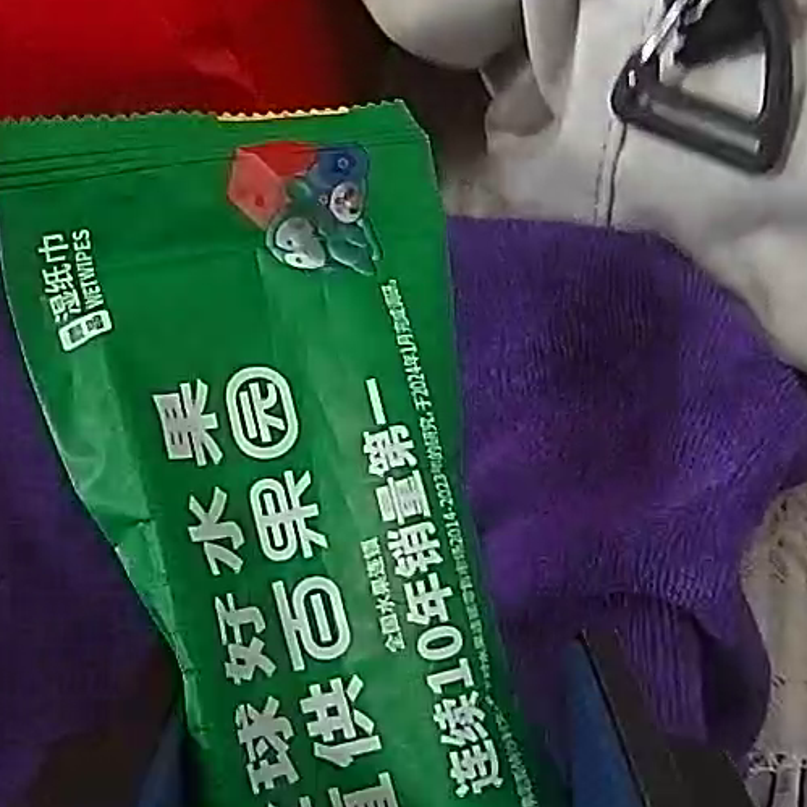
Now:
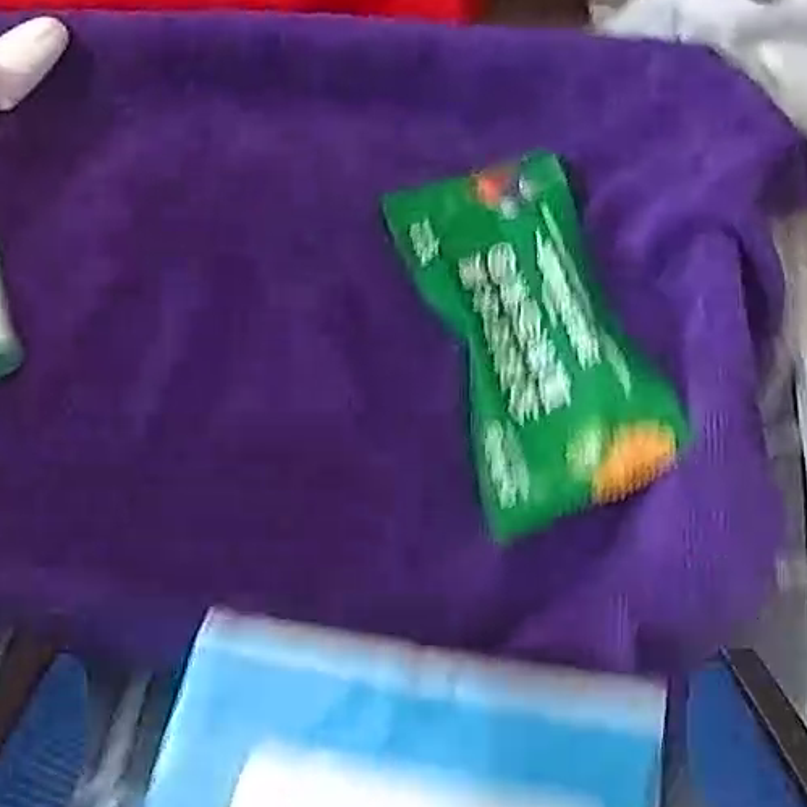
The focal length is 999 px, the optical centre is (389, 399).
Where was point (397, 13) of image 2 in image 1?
hidden
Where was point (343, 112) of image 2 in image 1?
hidden
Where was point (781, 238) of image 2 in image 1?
[766, 532]
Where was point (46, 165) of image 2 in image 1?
out of view
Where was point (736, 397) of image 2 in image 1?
out of view
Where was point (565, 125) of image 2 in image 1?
hidden
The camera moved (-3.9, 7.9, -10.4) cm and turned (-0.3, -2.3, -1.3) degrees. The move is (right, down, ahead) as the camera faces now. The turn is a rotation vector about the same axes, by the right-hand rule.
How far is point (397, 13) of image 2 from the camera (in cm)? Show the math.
In image 1: hidden, so can't triangulate
Estimated depth ≈ 32.0 cm
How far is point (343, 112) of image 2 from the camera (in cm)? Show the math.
In image 1: hidden, so can't triangulate
Estimated depth ≈ 32.6 cm
